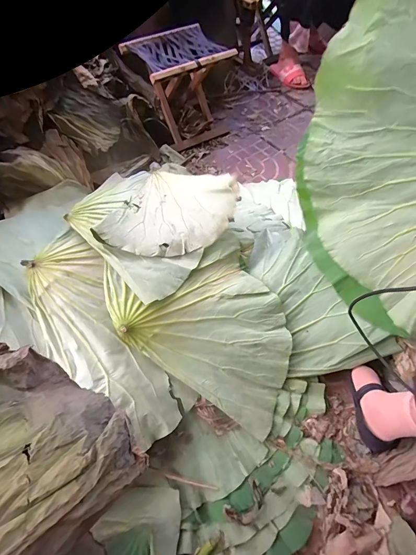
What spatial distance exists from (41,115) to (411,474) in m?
1.17

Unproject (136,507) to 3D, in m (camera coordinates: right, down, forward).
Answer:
(-0.126, 0.403, 0.547)

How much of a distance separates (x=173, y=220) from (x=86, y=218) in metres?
0.20

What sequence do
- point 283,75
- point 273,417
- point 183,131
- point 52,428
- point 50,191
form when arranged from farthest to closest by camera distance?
1. point 283,75
2. point 183,131
3. point 50,191
4. point 273,417
5. point 52,428

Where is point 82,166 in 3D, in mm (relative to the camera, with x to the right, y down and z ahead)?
(-346, -305, 860)

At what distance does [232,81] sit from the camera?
1365mm

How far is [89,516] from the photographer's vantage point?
0.28 meters

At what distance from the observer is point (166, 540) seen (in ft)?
1.73

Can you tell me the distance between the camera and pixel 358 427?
65.5 centimetres

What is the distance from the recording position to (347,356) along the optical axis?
2.159 feet

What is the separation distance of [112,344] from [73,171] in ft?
1.69

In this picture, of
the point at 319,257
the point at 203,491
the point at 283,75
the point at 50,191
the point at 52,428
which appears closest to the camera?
the point at 52,428

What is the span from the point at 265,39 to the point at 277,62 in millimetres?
127

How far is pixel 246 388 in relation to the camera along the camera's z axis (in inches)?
25.25

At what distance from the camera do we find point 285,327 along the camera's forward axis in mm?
689

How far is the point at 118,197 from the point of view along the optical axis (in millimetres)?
771

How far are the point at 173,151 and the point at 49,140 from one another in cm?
41.6

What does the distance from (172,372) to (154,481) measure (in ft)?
0.63

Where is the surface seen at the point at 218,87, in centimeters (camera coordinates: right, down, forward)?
(4.3, -80.7, 132.3)

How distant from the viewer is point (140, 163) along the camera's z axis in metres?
1.04

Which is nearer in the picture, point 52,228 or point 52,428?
point 52,428

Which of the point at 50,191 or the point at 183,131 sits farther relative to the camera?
the point at 183,131

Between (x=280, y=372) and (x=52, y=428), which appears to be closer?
(x=52, y=428)
